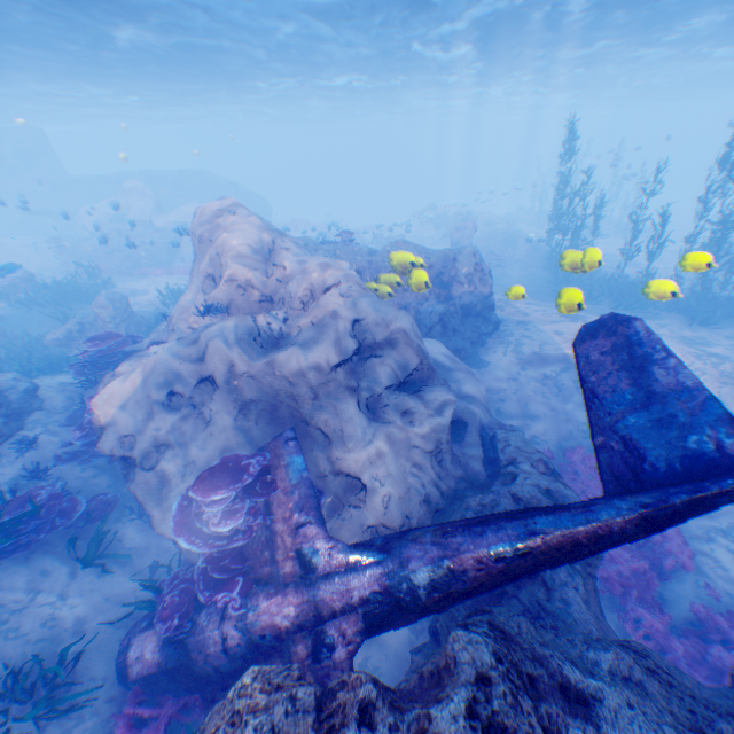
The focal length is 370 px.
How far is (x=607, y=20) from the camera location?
1927cm

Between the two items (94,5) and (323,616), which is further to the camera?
(94,5)

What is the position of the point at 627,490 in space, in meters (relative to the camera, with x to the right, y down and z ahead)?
(2.99, 1.41, 4.20)

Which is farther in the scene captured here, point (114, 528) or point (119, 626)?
point (114, 528)

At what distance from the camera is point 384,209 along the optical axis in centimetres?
5803

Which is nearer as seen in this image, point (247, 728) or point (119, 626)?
point (247, 728)

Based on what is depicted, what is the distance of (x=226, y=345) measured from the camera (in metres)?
7.63

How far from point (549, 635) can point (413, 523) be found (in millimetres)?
2862

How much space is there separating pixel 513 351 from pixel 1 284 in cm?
2538

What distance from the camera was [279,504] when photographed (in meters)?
5.83

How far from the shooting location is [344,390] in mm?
7289

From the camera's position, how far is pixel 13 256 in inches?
1068

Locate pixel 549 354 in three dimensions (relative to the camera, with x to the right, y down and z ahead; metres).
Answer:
(6.40, -0.42, 12.84)

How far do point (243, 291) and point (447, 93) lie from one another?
40755 mm

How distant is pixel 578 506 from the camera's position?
4.14 meters

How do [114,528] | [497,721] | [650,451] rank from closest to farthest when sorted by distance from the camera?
[497,721], [650,451], [114,528]

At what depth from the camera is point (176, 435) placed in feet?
25.4

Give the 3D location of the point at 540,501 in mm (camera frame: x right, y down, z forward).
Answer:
(2831, 2196, 5980)

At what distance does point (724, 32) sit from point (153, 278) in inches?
1510

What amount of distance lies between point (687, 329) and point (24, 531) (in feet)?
73.2

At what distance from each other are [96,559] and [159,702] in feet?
10.8

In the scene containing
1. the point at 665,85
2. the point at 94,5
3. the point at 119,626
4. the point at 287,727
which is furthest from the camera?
the point at 665,85

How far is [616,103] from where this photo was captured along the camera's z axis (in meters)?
52.0
